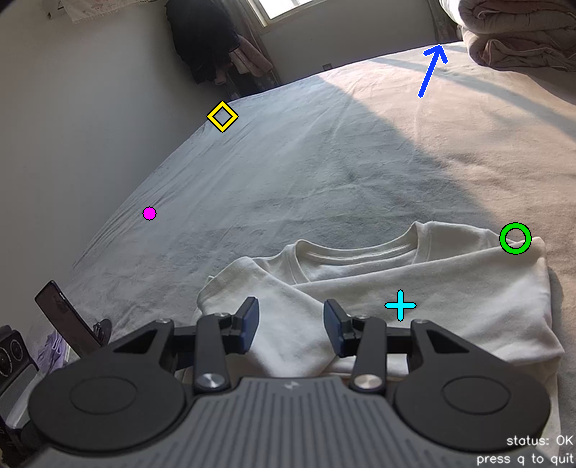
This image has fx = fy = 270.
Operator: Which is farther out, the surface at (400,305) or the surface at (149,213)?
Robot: The surface at (149,213)
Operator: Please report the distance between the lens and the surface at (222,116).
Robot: About 133.5 cm
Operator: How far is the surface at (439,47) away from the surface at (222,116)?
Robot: About 115.6 cm
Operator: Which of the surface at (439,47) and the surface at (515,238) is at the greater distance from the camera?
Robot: The surface at (439,47)
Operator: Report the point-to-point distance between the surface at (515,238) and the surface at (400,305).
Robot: About 14.0 cm
